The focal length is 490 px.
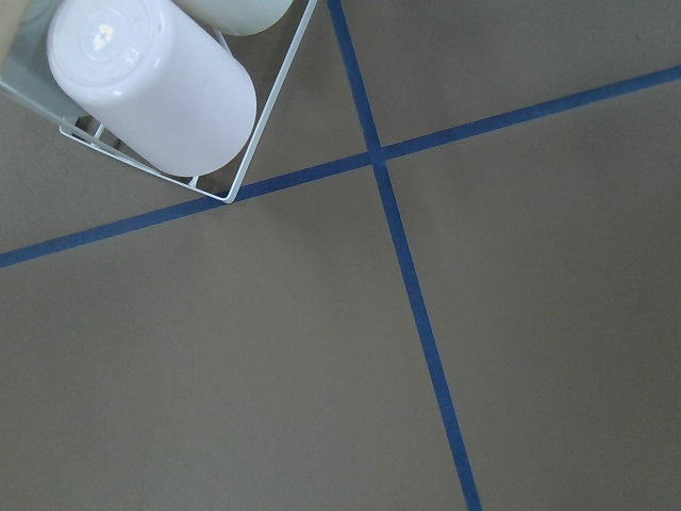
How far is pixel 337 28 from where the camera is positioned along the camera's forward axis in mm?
363

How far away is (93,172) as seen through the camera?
36.5cm

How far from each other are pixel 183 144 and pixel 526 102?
0.810 ft

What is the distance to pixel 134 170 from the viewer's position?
1.194 feet

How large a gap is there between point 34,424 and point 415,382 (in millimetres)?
279

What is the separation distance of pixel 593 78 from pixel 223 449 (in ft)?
1.237

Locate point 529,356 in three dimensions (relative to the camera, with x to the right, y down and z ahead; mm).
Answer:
(133, 69, 351)

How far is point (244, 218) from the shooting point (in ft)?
1.182

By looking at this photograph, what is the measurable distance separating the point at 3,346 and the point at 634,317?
45.6 centimetres

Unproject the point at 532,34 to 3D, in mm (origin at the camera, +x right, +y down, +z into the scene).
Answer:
(139, -163, 359)

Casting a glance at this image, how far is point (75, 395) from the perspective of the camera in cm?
35.9

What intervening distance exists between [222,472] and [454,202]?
10.04 inches

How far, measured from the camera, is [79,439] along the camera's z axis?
1.175ft

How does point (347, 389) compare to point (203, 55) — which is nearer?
point (203, 55)

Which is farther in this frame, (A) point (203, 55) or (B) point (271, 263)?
(B) point (271, 263)

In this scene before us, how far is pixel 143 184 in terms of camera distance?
0.363 m

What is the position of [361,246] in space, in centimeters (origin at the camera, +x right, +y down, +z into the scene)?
(1.5, -0.9, 35.7)

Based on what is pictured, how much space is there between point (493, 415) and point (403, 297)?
10.4cm

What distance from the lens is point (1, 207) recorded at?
36.5cm

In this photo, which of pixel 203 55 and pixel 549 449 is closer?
pixel 203 55

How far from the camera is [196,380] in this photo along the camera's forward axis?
357 millimetres
